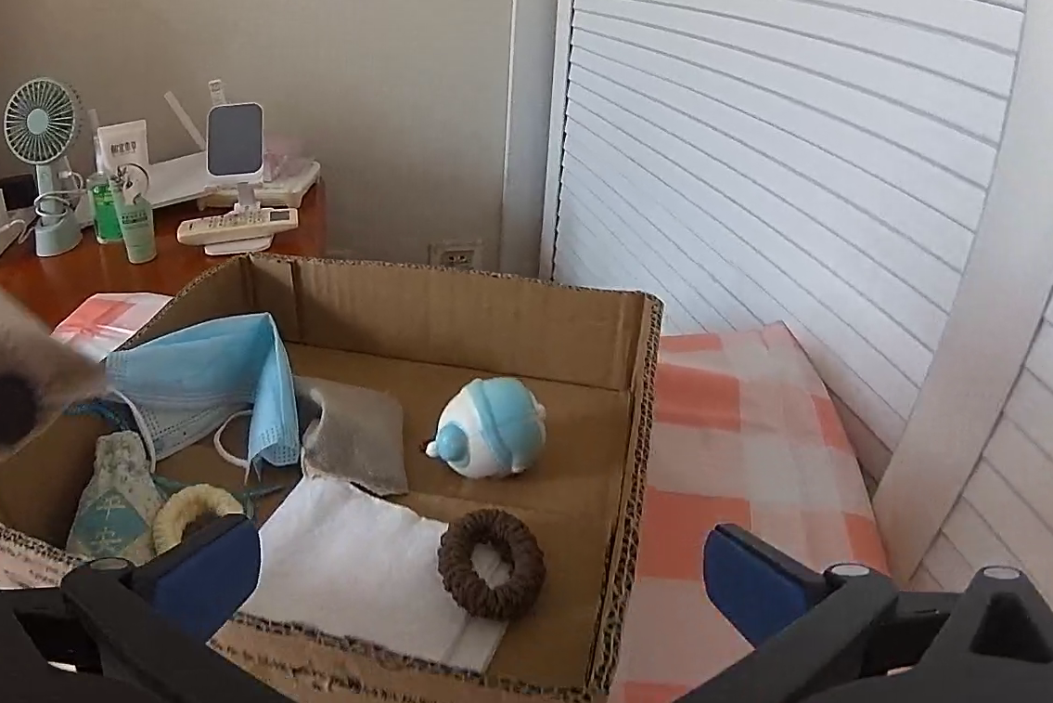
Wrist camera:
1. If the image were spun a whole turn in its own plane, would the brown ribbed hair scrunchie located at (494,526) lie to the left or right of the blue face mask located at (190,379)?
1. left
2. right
2
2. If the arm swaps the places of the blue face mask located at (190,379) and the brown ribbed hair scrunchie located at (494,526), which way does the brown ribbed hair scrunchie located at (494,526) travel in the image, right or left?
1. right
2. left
2
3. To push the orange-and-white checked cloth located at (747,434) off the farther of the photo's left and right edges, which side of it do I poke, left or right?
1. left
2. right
2
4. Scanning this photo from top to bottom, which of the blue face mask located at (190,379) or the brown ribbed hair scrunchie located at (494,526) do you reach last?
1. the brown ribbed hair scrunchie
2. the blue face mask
1
